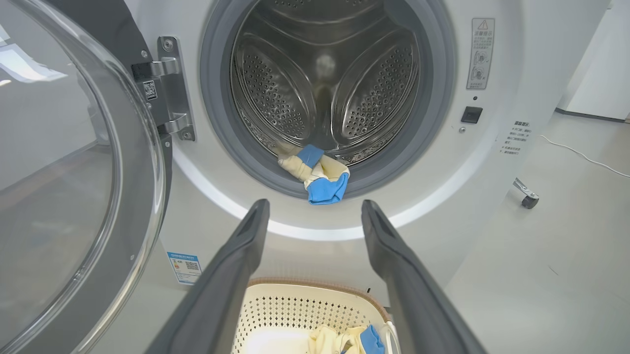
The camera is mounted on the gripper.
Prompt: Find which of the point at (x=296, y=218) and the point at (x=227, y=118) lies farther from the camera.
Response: the point at (x=296, y=218)

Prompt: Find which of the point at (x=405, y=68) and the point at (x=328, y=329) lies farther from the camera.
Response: the point at (x=328, y=329)

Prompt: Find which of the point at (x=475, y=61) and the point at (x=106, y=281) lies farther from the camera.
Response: the point at (x=475, y=61)

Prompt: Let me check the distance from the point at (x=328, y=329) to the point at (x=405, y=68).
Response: 47.6 cm

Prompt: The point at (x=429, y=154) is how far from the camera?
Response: 36.2 cm

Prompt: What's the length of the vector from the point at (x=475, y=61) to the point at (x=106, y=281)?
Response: 46.3 cm

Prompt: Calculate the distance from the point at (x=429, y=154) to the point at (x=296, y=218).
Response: 24.8 cm

